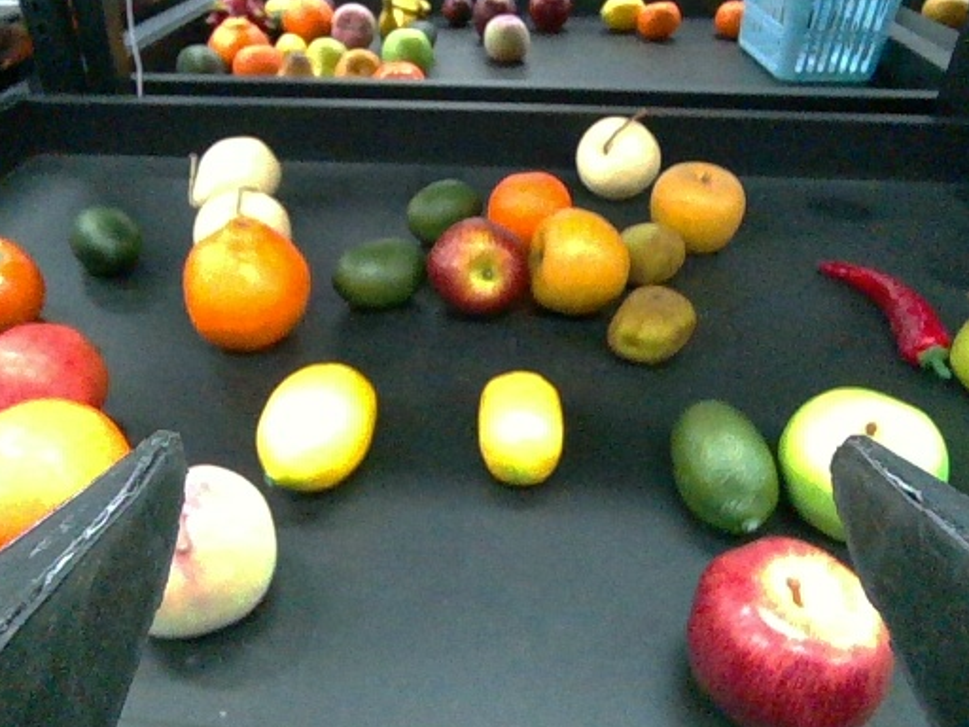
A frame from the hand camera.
Query: Grasp planning: width of the smaller oblong yellow fruit at pixel (521,428)?
[a] 11.4 cm
[b] 5.7 cm
Result: [b]
Query: Out of the red apple at pixel (788,640) and the smaller oblong yellow fruit at pixel (521,428), which is closer in?
[a] the smaller oblong yellow fruit
[b] the red apple
Result: [b]
Query: need width of the lemon at pixel (317,425)
[a] 73.8 cm
[b] 7.2 cm
[c] 33.9 cm
[d] 15.6 cm
Result: [b]
Query: What's the green avocado at pixel (723,464)'s width?
[a] 5.9 cm
[b] 2.8 cm
Result: [a]
Query: What distance is the green avocado at pixel (723,464) from the camera at?
[a] 44.2 cm
[b] 25.3 cm
Result: [a]
